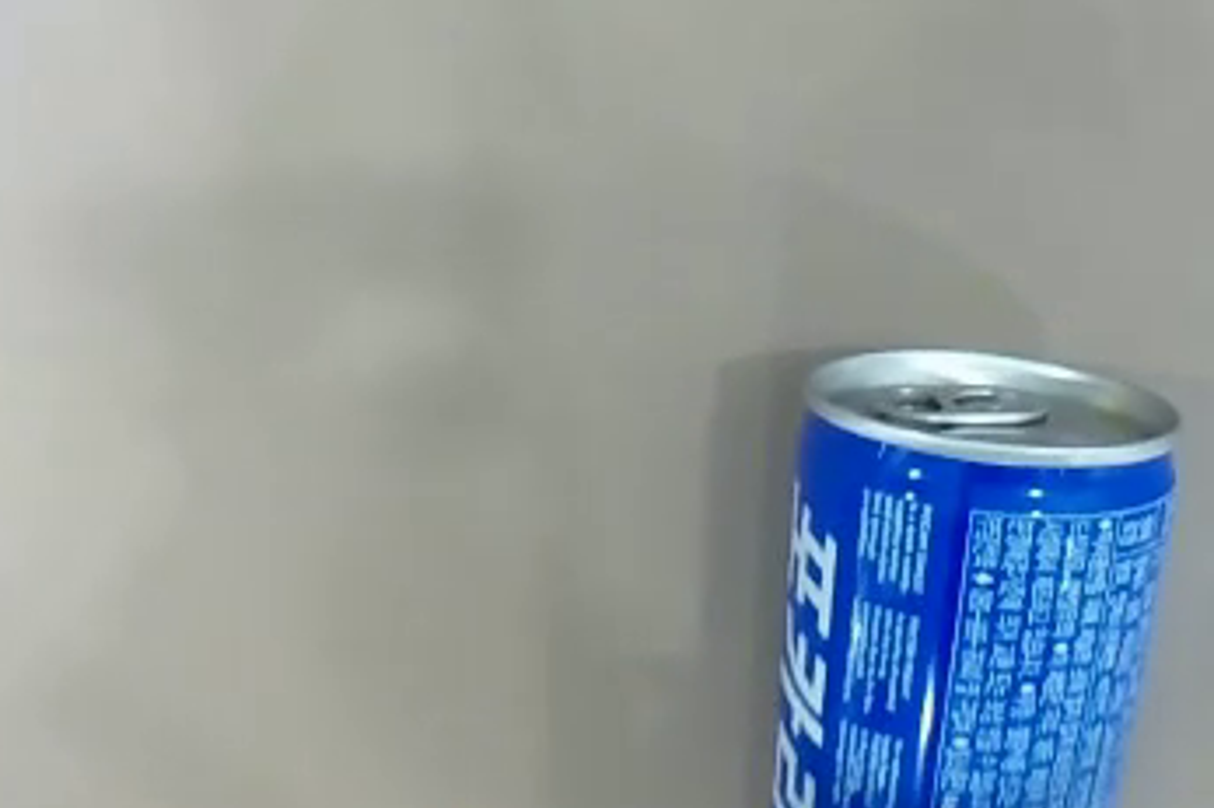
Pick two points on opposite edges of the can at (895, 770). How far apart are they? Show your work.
Real size ≈ 4.9 cm
Edge pixels: (774, 754), (1114, 800)
Size in the image = √((1114 − 774)² + (800 − 754)²) = 343 px
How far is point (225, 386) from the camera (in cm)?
20.5
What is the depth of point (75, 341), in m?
0.205
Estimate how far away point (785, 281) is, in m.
0.193
